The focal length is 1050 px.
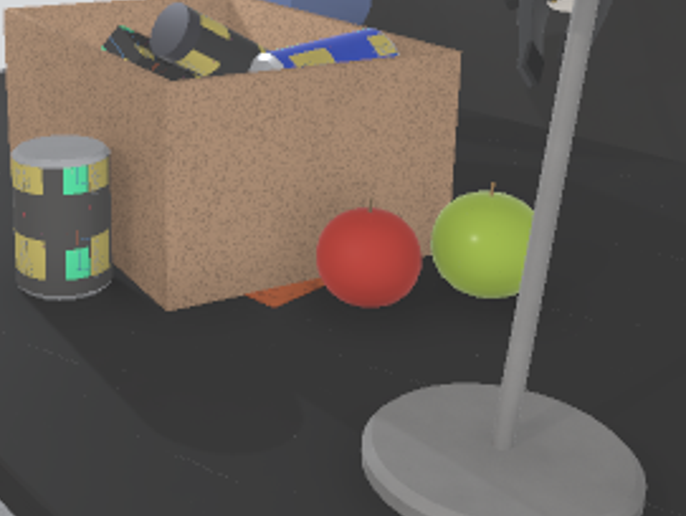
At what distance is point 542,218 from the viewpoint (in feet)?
1.873

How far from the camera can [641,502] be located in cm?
57.1

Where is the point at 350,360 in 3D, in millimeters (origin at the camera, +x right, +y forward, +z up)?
(3, 716, -67)

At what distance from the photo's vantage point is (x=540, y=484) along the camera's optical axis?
57.0 cm

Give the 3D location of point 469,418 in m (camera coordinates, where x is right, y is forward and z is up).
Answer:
(0.069, 0.624, -0.088)

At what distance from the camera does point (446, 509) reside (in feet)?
1.784

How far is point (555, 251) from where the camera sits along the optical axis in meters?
0.918

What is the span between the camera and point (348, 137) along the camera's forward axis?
0.806 meters

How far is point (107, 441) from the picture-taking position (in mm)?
605

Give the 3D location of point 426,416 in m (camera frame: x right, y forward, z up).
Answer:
(0.045, 0.622, -0.088)

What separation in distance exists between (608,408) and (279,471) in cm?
21.5

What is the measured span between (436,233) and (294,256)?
0.354ft

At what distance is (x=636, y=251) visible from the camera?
3.046 ft

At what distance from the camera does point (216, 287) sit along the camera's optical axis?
78.3 centimetres
